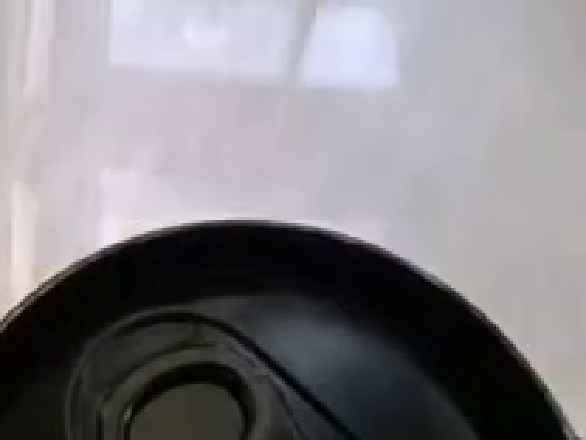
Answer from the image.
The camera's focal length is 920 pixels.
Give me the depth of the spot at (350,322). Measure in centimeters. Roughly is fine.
That's 8 centimeters.
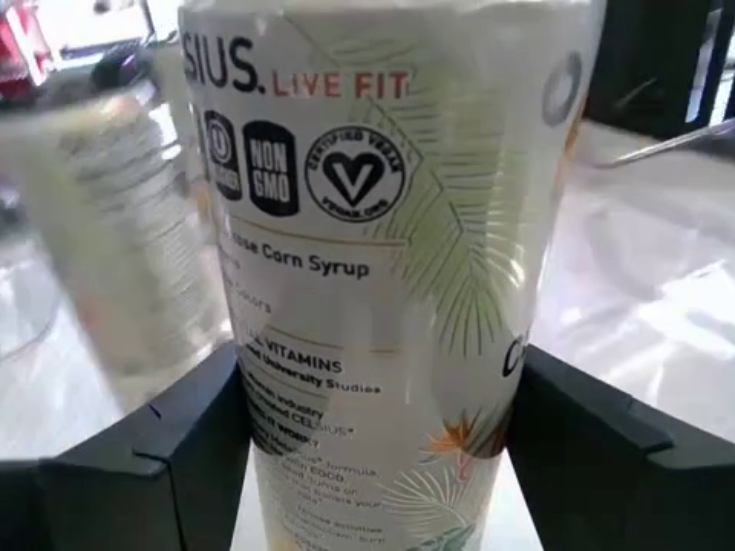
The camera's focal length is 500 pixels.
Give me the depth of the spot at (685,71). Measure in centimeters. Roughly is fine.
That's 94 centimeters.
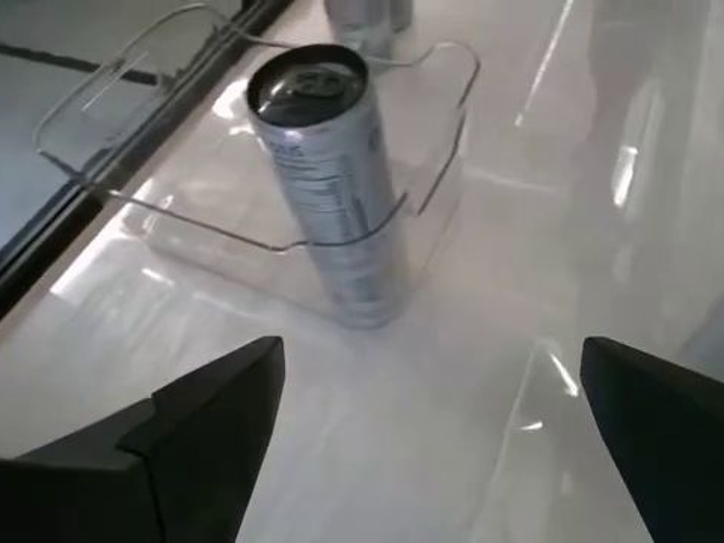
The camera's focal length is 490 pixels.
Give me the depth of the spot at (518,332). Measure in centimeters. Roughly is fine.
That's 29 centimeters.
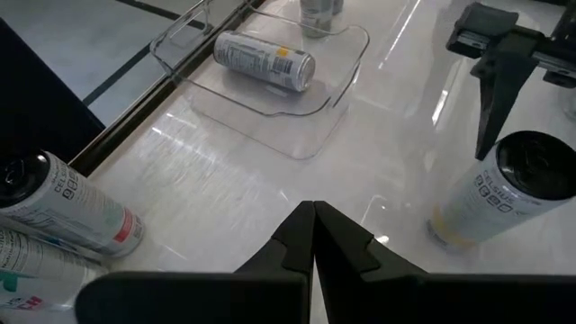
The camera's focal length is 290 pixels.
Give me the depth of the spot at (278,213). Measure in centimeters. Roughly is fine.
That's 35 centimeters.
